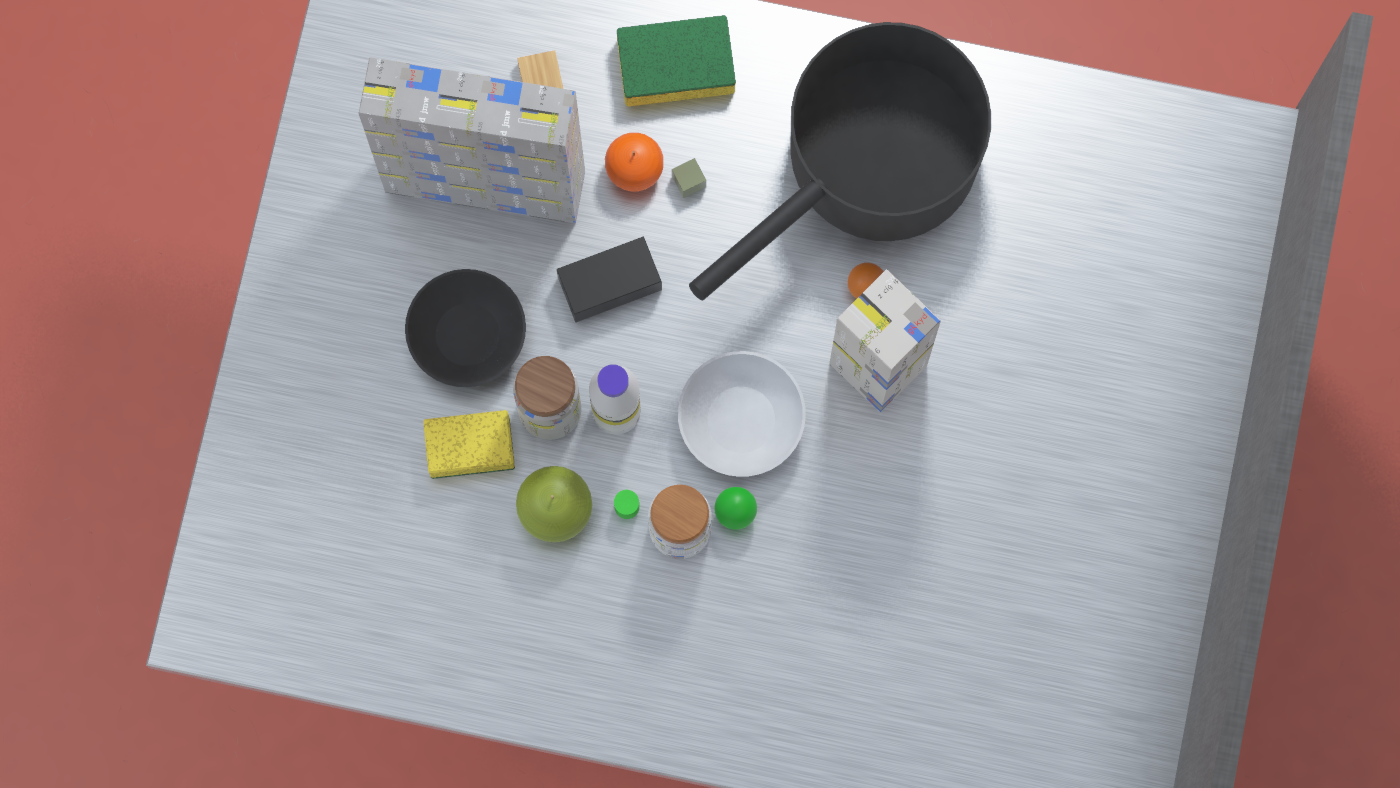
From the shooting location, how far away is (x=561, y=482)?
348.5 centimetres

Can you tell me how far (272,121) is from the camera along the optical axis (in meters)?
4.32

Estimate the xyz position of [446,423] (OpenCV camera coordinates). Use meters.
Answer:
(-0.253, 0.029, 3.530)

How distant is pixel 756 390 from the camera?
11.705 feet

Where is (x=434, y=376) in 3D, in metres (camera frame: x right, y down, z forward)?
(-0.266, -0.018, 3.539)

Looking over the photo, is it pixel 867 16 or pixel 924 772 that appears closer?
pixel 924 772

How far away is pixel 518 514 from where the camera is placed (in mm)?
3503

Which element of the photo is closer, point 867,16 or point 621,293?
point 621,293

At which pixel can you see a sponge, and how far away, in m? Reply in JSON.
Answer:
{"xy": [676, 60], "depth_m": 3.602}

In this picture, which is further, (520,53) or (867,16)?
(867,16)

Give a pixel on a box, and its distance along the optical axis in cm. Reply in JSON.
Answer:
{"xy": [474, 139], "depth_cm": 334.9}

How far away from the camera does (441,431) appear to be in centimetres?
352.8

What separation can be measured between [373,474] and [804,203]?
513 millimetres

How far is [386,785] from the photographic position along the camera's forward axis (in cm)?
415.8

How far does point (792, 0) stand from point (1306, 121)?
38.35 inches

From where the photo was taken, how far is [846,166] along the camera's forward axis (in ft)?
11.86

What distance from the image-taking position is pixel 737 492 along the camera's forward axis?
11.522 ft

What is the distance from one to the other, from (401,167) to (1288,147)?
0.91 meters

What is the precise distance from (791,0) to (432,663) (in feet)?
3.89
